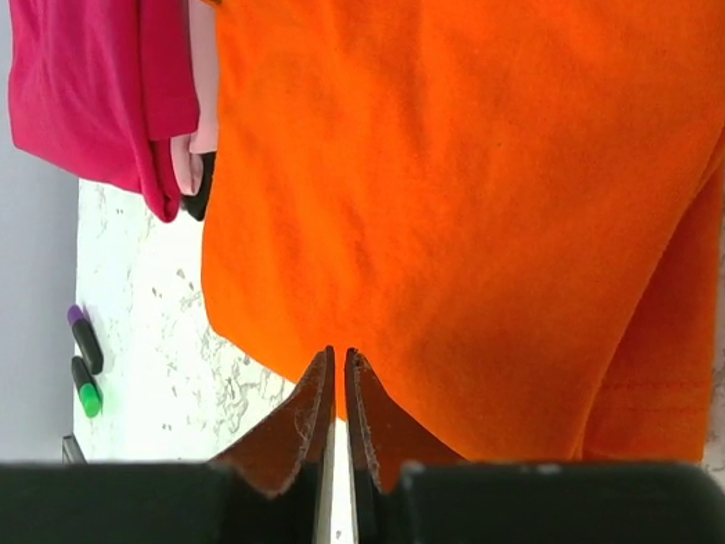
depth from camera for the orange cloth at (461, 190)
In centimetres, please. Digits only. 15.7
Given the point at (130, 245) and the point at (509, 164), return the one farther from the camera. point at (130, 245)
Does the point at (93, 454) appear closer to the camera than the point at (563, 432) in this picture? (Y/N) N
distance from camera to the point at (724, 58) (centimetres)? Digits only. 11.4
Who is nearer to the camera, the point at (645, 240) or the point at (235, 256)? point at (645, 240)
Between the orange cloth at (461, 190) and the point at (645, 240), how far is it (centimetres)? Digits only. 5.2
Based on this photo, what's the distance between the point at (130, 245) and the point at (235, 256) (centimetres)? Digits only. 29.0
